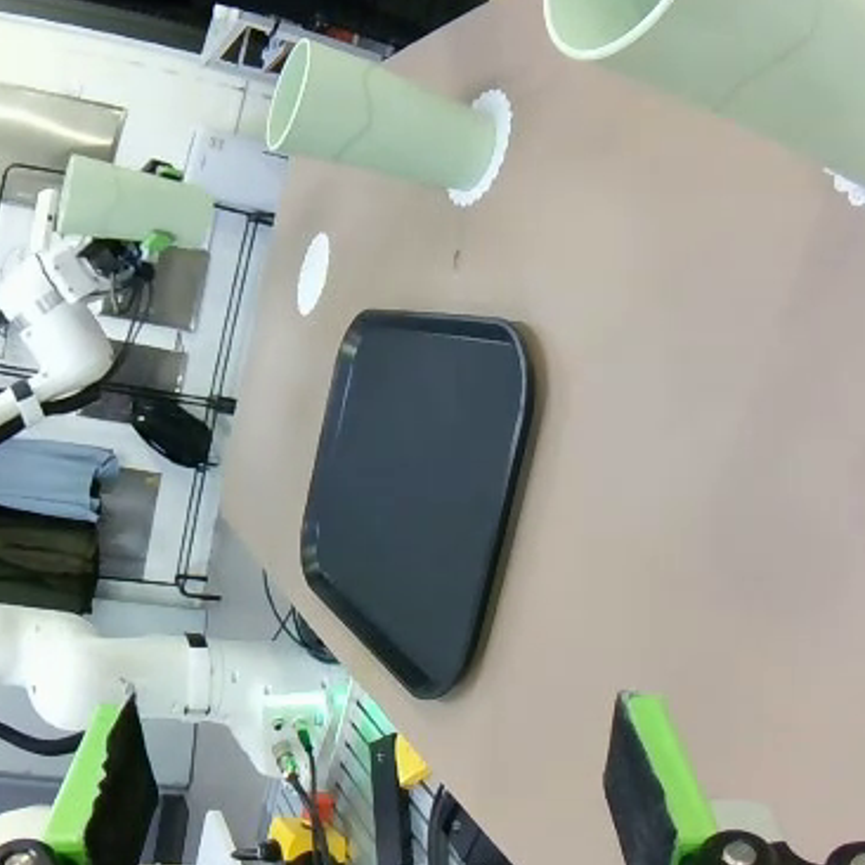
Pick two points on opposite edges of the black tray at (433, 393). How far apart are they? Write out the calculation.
Real span ≈ 26.4 cm
Opposite edges: (378, 656), (450, 316)
Apparent span = √((450 - 378)² + (656 - 316)²) = 348 px
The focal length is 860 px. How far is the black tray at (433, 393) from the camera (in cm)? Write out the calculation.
Depth = focal length · real span / apparent span = 860 · 26.4 / 348 = 65.2 cm
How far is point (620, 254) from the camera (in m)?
0.459
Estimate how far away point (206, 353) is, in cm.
440.4
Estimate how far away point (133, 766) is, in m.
0.122
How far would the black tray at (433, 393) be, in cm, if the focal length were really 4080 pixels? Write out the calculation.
Depth = focal length · real span / apparent span = 4080 · 26.4 / 348 = 309.5 cm
